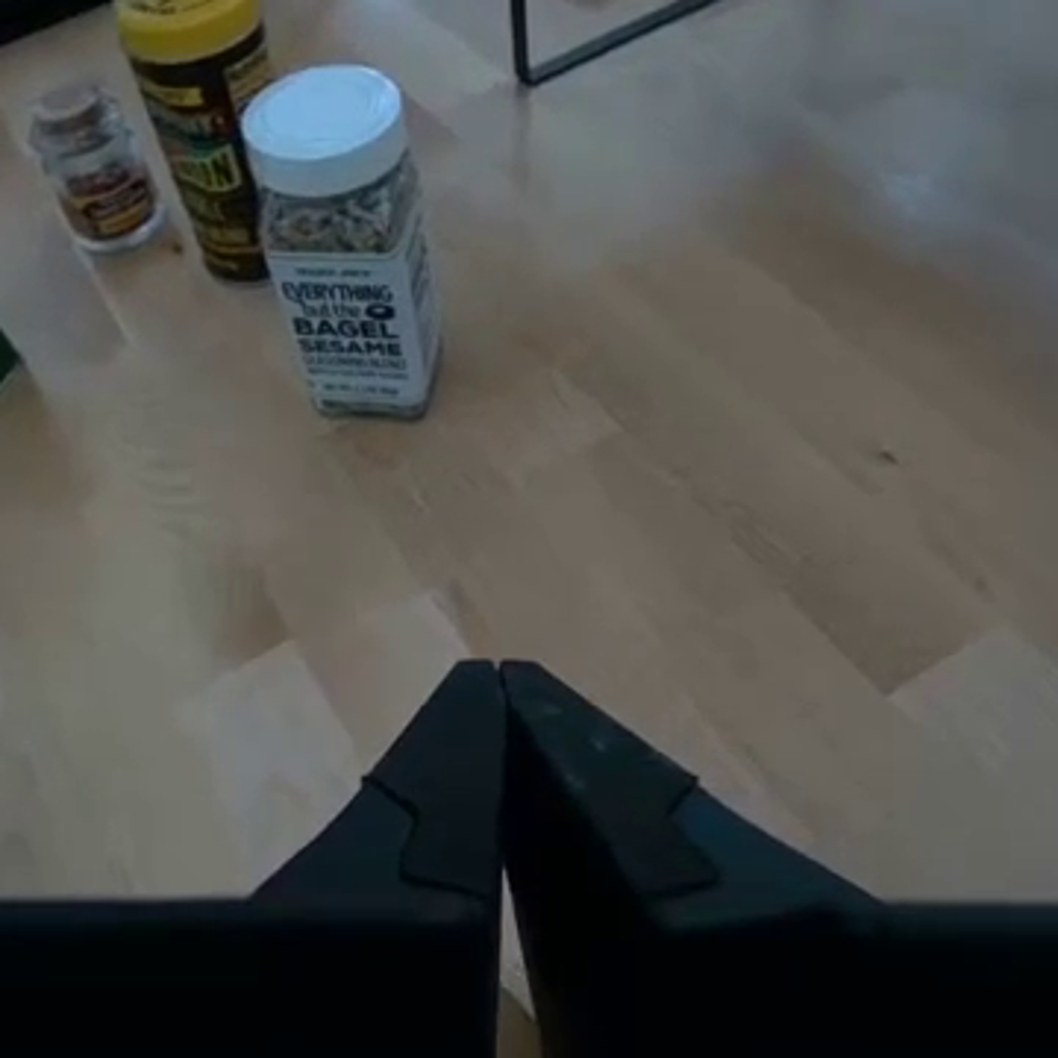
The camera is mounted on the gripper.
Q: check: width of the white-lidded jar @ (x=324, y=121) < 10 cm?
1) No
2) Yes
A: 2
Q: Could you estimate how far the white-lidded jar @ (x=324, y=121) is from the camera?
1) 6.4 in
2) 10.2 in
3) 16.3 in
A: 2
